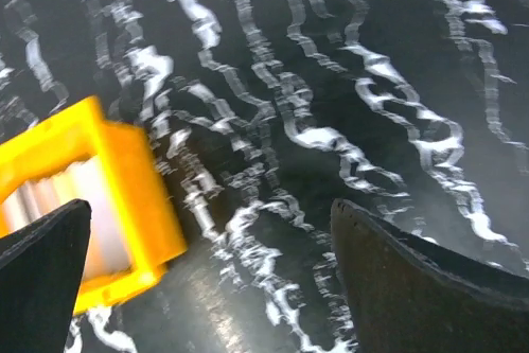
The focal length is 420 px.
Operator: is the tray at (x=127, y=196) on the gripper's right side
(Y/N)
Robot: N
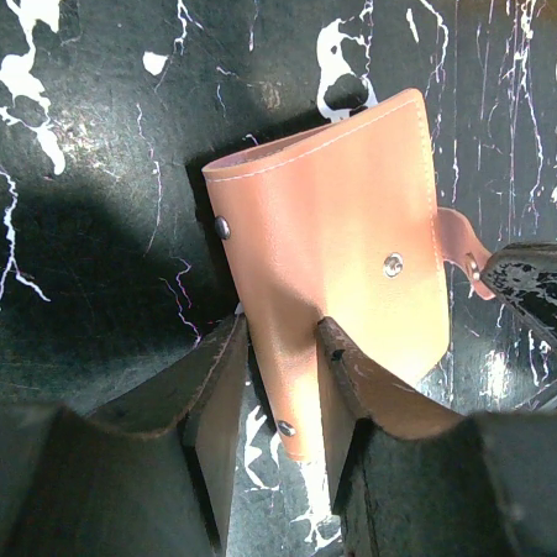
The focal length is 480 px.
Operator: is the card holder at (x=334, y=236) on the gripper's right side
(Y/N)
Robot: Y
